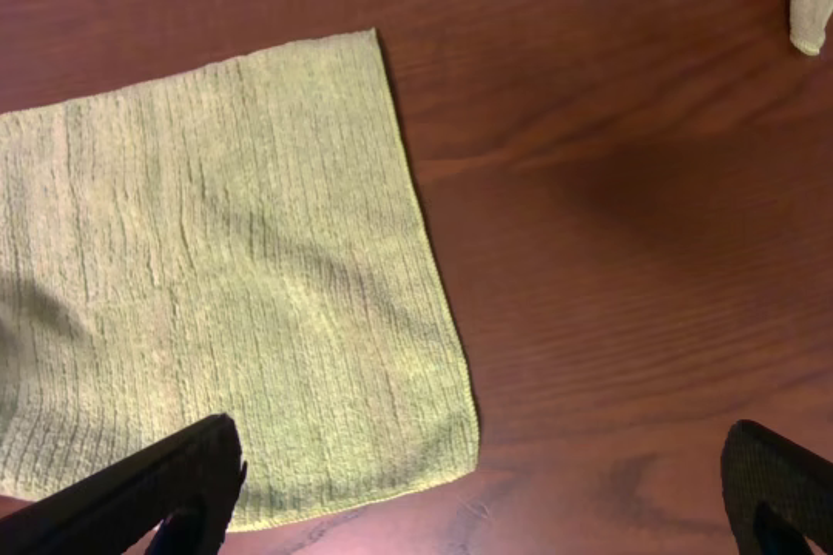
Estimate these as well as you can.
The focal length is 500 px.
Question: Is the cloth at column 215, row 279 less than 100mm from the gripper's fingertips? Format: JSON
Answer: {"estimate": false}

